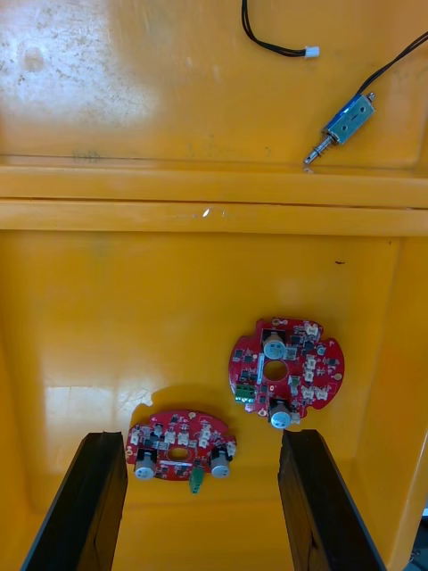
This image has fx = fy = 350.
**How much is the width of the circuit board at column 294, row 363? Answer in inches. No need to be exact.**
4 inches

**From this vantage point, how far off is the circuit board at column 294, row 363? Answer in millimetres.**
278 millimetres

